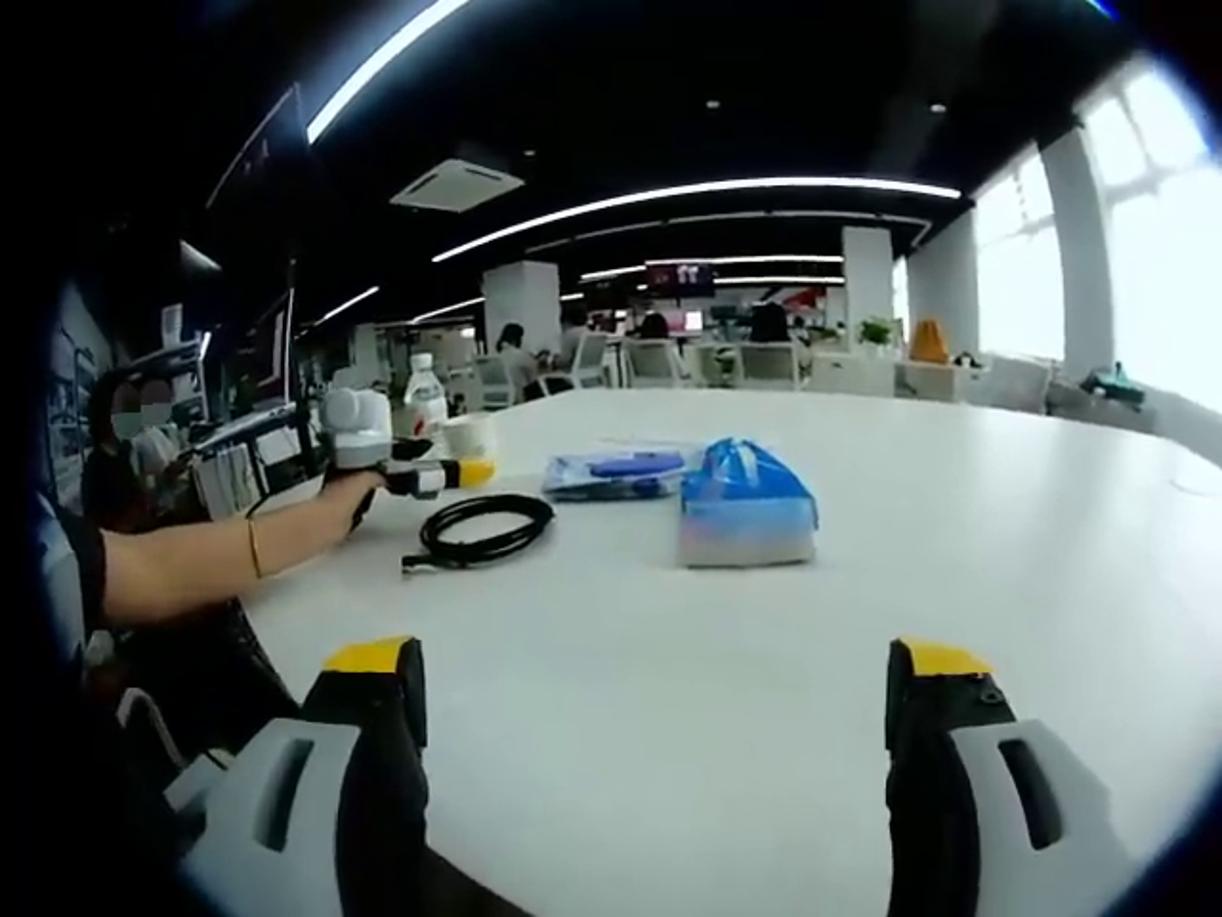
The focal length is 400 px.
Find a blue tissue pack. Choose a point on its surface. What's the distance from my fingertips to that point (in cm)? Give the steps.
Where the fingertips would meet: at (677, 630), depth ≈ 12.8 cm
Blue tissue pack: at (749, 511), depth ≈ 28.9 cm
Forward = object depth - fingertip depth = 28.9 - 12.8 = 16.1 cm
Right of the fingertips ≈ 6.6 cm
Down from the fingertips ≈ -2.2 cm
Distance = sqrt(forward^2 + right^2 + down^2) = sqrt(16.1^2 + 6.6^2 + (-2.2)^2) = 17.5 cm
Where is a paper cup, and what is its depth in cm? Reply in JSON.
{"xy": [468, 434], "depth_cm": 48.1}
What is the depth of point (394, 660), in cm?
7.6
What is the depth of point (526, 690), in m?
0.186
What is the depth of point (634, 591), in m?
0.276
